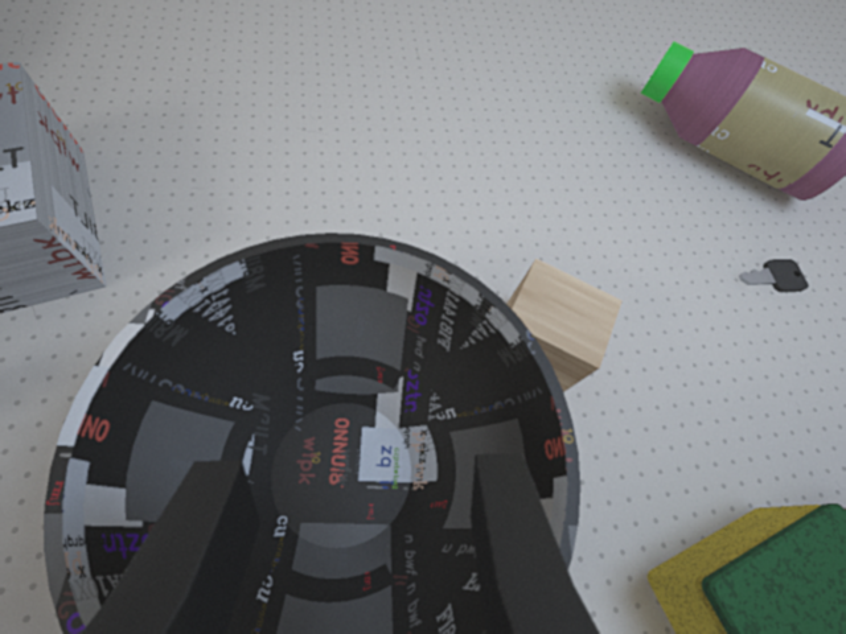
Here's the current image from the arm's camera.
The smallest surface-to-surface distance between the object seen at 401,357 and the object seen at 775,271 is 17.0 cm.
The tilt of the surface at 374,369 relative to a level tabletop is 49°.
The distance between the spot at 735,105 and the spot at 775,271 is 9.2 cm.
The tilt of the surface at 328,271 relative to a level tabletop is 73°.
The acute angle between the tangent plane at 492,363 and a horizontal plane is 67°.
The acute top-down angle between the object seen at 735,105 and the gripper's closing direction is 34°.
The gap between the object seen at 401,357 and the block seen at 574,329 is 1.8 cm.
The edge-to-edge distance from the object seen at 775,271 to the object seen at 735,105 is 4.0 cm.
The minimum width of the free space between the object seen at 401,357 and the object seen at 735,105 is 20.2 cm.
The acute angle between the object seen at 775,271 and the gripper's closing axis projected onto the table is 5°.
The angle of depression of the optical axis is 63°.
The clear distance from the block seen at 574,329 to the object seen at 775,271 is 10.3 cm.
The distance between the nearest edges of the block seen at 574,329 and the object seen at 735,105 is 14.9 cm.
